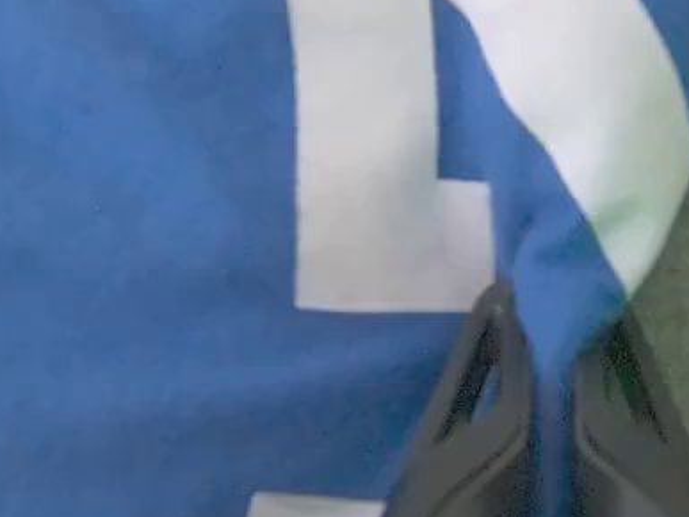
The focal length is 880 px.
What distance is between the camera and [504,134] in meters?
0.091

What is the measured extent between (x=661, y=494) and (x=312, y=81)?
5.8 cm

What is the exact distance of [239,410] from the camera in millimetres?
100

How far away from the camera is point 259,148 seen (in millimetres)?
102

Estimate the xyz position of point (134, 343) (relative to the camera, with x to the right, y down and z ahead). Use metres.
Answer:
(-0.022, 0.009, 0.105)

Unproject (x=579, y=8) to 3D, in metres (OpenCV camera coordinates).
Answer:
(0.023, -0.025, 0.084)

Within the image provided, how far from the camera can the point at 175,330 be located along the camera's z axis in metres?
0.104

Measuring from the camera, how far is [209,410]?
0.330 feet

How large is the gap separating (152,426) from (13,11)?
0.054m

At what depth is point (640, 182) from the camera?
0.083 metres

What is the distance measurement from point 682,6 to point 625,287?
29mm

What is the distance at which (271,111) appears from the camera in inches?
4.01

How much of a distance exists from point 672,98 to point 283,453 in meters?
0.055

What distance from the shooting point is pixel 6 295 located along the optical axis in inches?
4.35

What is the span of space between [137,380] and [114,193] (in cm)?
2.2

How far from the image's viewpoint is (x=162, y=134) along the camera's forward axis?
106mm

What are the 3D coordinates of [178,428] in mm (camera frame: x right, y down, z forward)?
(-17, 18, 101)
